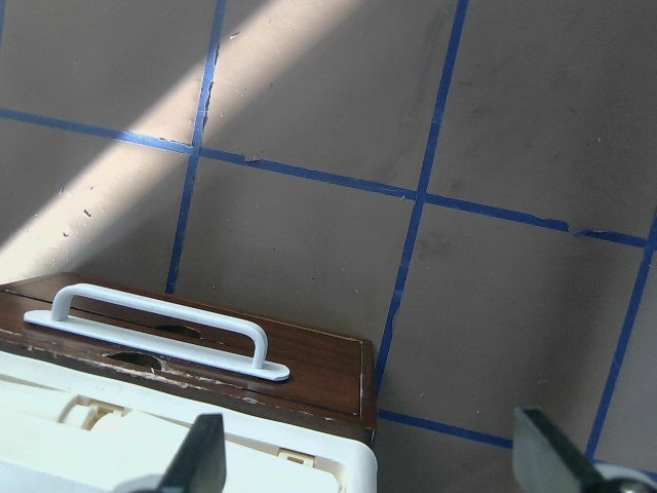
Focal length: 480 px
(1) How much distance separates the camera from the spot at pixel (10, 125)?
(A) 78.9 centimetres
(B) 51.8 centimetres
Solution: B
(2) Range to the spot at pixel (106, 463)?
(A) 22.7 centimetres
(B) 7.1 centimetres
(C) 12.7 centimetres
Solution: A
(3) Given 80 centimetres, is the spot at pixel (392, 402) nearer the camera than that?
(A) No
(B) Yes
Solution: B
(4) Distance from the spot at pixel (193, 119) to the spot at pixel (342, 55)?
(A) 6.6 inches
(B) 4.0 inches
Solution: A
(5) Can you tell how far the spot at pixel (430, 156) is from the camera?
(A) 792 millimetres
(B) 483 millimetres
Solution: B
